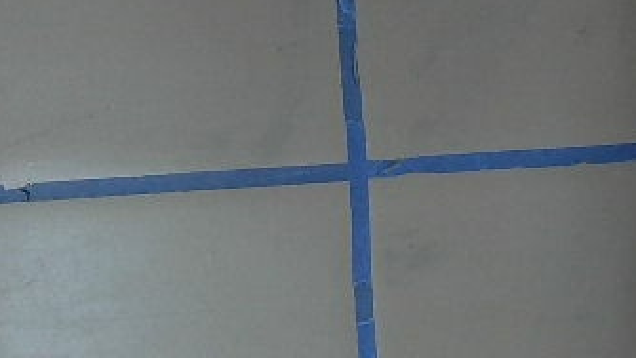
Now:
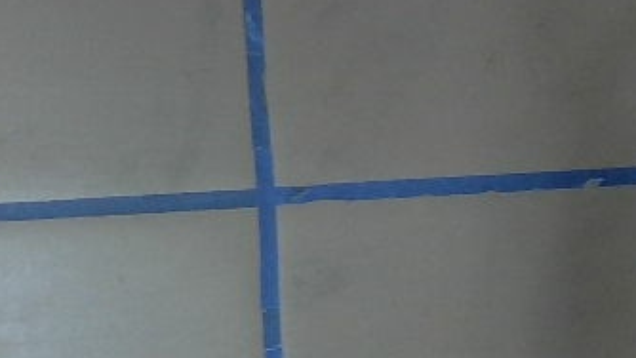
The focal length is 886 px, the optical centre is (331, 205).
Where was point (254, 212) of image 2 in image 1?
[346, 185]
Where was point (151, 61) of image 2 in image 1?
[244, 36]
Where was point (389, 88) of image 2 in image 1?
[482, 60]
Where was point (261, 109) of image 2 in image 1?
[354, 82]
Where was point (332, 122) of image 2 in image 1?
[424, 95]
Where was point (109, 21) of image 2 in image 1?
out of view
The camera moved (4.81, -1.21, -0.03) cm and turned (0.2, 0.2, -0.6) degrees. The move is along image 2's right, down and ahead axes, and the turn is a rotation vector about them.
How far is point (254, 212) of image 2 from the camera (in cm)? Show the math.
In image 1: (346, 185)
Lens distortion: small
Without the rotation = (346, 185) rotated by (-0.2, -0.2, 0.6) degrees = (343, 188)
Parallax in x = 343 − 254 = 89 px
Pixels from centre = 343 − 331 = 12 px
Depth = (focal length × move right − pixels from centre × move ahead) / parallax = (886 × 4.81 − 12 × (-0.03)) / 89 = (4261.66 − (-0.36)) / 89 = 4262.02 / 89 = 47.9 cm
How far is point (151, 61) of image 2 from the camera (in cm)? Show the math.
In image 1: (244, 36)
Lens distortion: small
Without the rotation = (244, 36) rotated by (-0.2, -0.2, 0.6) degrees = (243, 38)
Parallax in x = 243 − 151 = 92 px
Pixels from centre = 243 − 331 = -88 px
Depth = (focal length × move right − pixels from centre × move ahead) / parallax = (886 × 4.81 − (-88) × (-0.03)) / 92 = (4261.66 − 2.64) / 92 = 4259.02 / 92 = 46.3 cm
